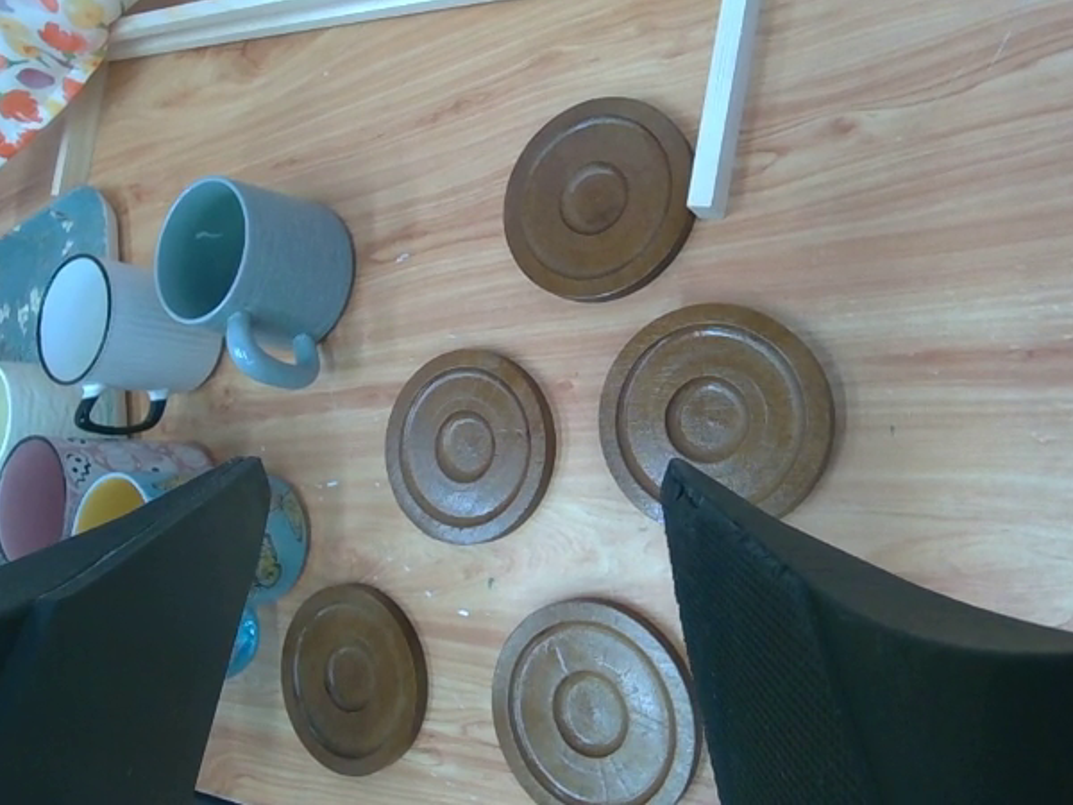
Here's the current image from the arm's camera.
Q: Turn the image upside down: which of the white mug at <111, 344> or the pink cup at <54, 466> would now appear lower? Format: JSON
A: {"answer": "the white mug"}
Q: Suppose a calibration error shifted a marker from the grey-blue cup at <254, 245> to the pink cup at <54, 466>. In which direction is the shift, left or right? Format: JSON
A: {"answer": "left"}
Q: If your eyes travel up the frame, which of the pink cup at <54, 466> or the grey-blue cup at <254, 245> is the final one they meet? Format: JSON
A: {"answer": "the grey-blue cup"}
